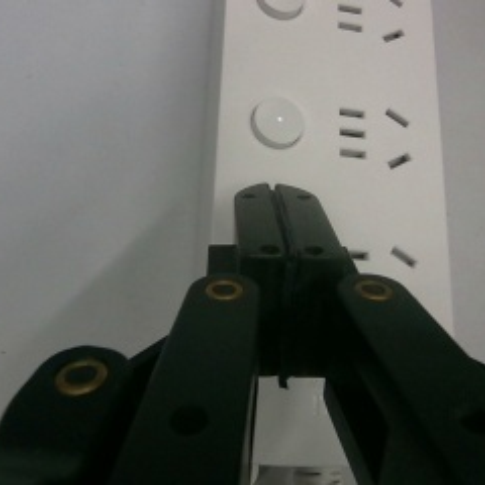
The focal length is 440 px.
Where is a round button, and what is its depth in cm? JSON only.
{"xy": [277, 118], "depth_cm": 12.4}
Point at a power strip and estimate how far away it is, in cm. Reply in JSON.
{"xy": [324, 122], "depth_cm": 12.8}
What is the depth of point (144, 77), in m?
0.153
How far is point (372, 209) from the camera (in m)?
0.124
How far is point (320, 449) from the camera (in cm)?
9.2
